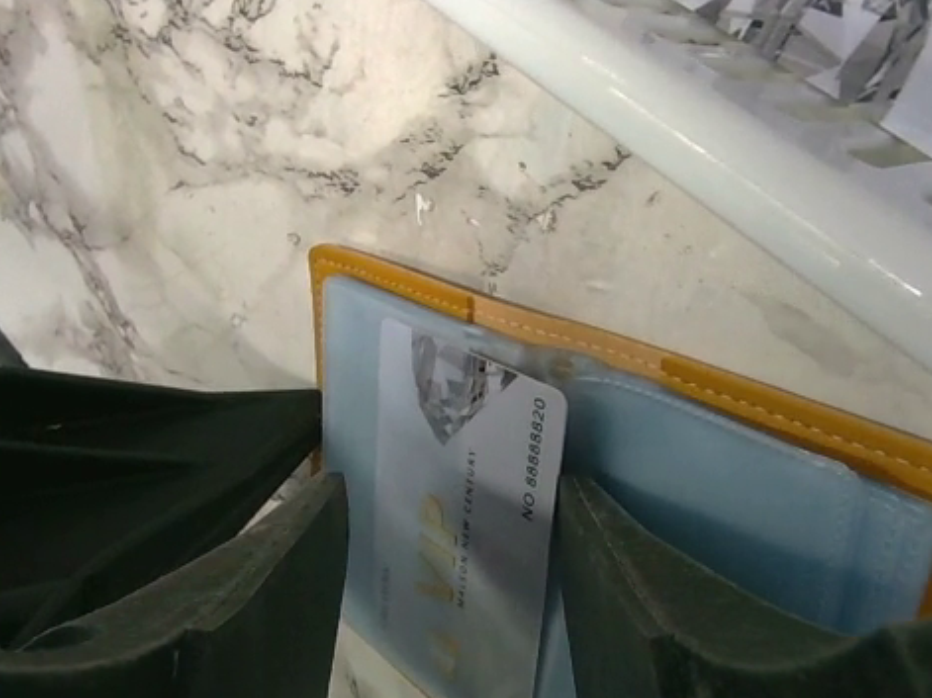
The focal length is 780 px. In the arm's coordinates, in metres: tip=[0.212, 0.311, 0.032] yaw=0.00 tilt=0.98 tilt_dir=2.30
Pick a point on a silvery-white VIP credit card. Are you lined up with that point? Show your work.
Silvery-white VIP credit card: at (469, 432)
Where the gripper would land if lowered vertically: (485, 478)
Gap right in the image ≈ -0.004 m
Gap up in the image ≈ 0.009 m
Image right, in the arm's axes = (cos(yaw), sin(yaw)) = (cos(0.00), sin(0.00)) = (1.000, 0.000)
Image up, in the arm's axes = (-sin(yaw), cos(yaw)) = (0.000, 1.000)
Move = gap right × image right + gap up × image up = -0.004 × (1.000, 0.000) + 0.009 × (0.000, 1.000) = (-0.004, 0.009) m
New position = tip + move = (0.212, 0.311) + (-0.004, 0.009) = (0.208, 0.320) m
Distance to move = √((-0.004)² + 0.009²) = 0.010 m
Lined up (within 0.02 m)? 0.010 < 0.02, so yes
